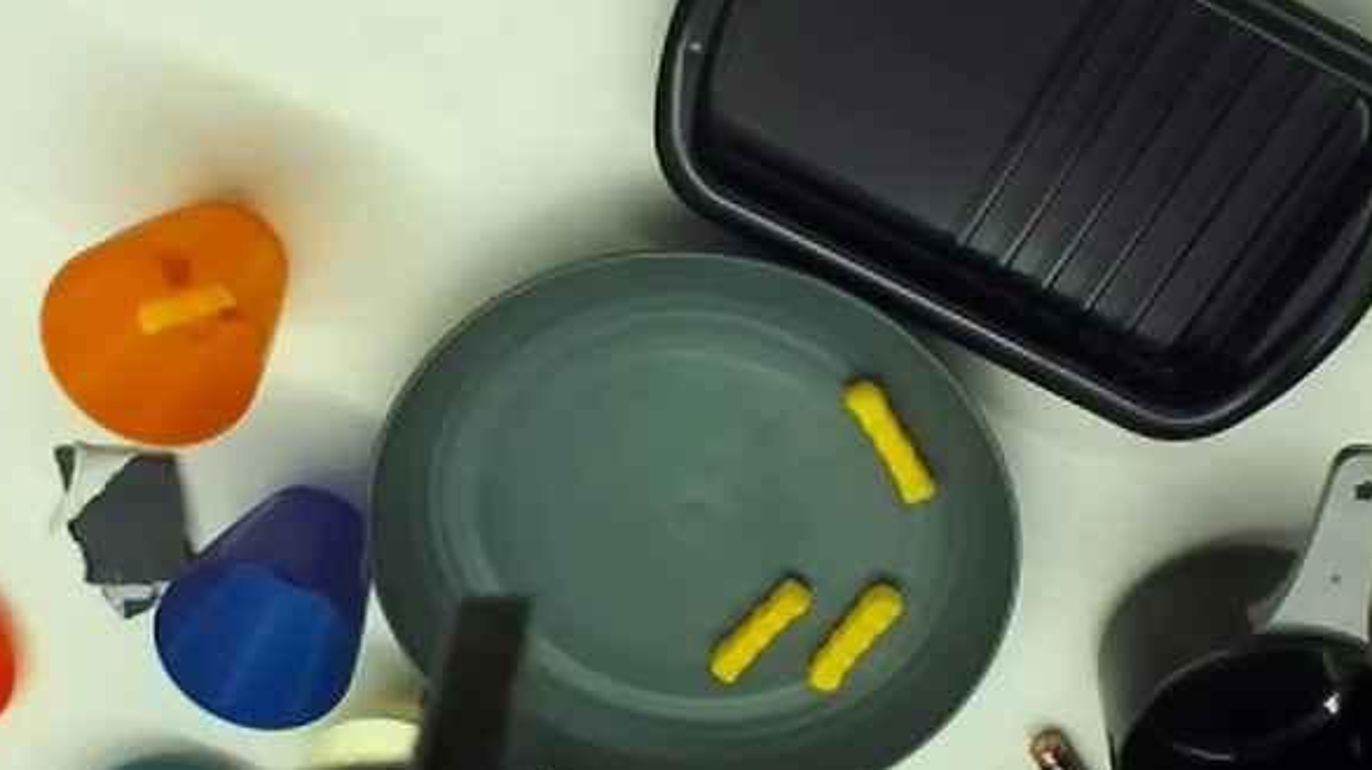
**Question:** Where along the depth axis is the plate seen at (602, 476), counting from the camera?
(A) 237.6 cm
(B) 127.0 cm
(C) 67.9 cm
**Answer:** C

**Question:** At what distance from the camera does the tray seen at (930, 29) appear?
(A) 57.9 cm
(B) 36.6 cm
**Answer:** A

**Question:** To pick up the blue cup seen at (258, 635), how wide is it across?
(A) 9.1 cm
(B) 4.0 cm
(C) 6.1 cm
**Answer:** A

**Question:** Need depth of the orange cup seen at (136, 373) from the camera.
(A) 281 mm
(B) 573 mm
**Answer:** B

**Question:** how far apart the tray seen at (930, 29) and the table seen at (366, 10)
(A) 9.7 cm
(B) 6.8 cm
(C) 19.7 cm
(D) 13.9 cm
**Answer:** C

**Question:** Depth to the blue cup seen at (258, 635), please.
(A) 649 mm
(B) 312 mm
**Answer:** A

